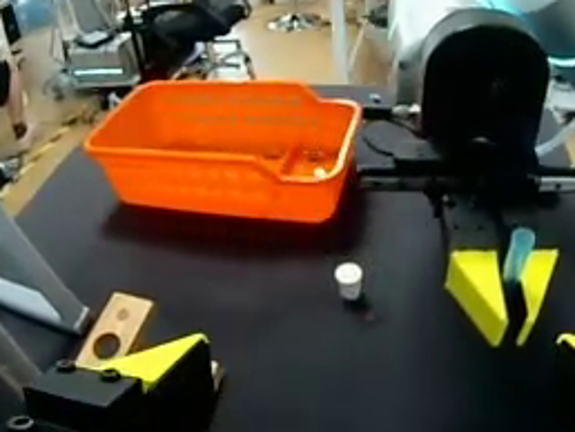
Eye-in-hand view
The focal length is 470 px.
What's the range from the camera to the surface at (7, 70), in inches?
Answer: The surface at (7, 70) sits 79.8 in from the camera.
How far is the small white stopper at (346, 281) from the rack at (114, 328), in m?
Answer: Going straight from the small white stopper at (346, 281) to the rack at (114, 328) covers 0.189 m.
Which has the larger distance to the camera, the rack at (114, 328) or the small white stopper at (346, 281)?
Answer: Out of the rack at (114, 328) and the small white stopper at (346, 281), the one further from the camera is the small white stopper.
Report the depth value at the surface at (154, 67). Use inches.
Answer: In camera coordinates, the surface at (154, 67) has a depth of 102.1 in.
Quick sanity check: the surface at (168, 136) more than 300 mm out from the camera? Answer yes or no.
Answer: Yes.
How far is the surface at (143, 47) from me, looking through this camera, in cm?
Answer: The range from the camera to the surface at (143, 47) is 251.4 cm.
